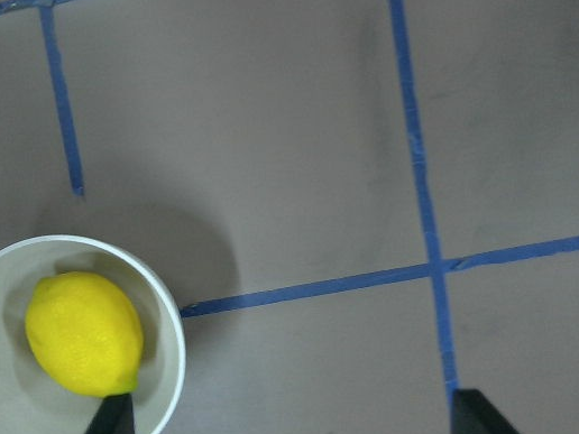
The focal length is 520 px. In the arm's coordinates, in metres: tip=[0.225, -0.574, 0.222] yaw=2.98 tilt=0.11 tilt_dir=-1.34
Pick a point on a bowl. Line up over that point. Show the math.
Bowl: at (31, 422)
Where the gripper would land: (280, 290)
Error right in the image: about -0.171 m
Error up in the image: about -0.082 m
Image right, in the arm's axes = (cos(yaw), sin(yaw)) = (cos(2.98), sin(2.98)) = (-0.987, 0.161)
Image up, in the arm's axes = (-sin(yaw), cos(yaw)) = (-0.161, -0.987)
Move = error right * image right + error up * image up = -0.171 * (-0.987, 0.161) + (-0.082) * (-0.161, -0.987) = (0.182, 0.053) m
Target = tip + move = (0.225, -0.574) + (0.182, 0.053) = (0.407, -0.521) m
Distance to move = sqrt(0.182^2 + 0.053^2) = 0.190 m
Lined up before the move (within 0.02 m)? 0.190 >= 0.02, so no
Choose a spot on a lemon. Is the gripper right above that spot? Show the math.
Lemon: at (84, 335)
Where the gripper would land: (280, 290)
Error right in the image: about -0.128 m
Error up in the image: about -0.019 m
Image right, in the arm's axes = (cos(yaw), sin(yaw)) = (cos(2.98), sin(2.98)) = (-0.987, 0.161)
Image up, in the arm's axes = (-sin(yaw), cos(yaw)) = (-0.161, -0.987)
Move = error right * image right + error up * image up = -0.128 * (-0.987, 0.161) + (-0.019) * (-0.161, -0.987) = (0.129, -0.002) m
Target = tip + move = (0.225, -0.574) + (0.129, -0.002) = (0.354, -0.576) m
Distance to move = sqrt(0.129^2 + (-0.002)^2) = 0.129 m
Lined up (within 0.02 m)? 0.129 >= 0.02, so no
